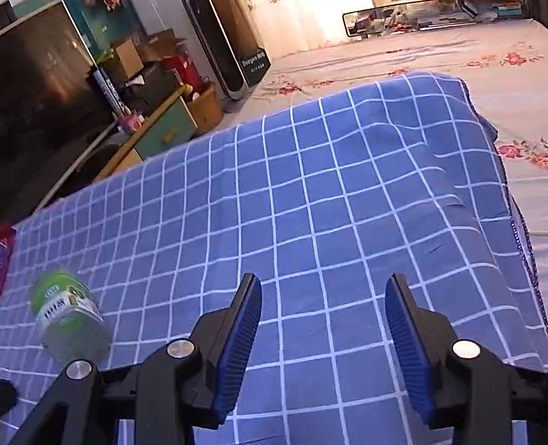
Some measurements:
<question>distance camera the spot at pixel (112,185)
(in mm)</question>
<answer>I'd say 350mm.</answer>
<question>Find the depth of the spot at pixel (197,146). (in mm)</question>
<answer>The spot at pixel (197,146) sits about 318mm away.</answer>
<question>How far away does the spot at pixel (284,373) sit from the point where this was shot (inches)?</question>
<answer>6.5in, roughly.</answer>
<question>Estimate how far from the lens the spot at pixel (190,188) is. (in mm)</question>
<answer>It's 299mm away.</answer>
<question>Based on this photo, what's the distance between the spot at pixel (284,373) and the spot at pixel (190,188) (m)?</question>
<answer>Looks like 0.187m.</answer>
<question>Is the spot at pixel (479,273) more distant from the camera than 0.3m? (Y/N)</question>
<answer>N.</answer>
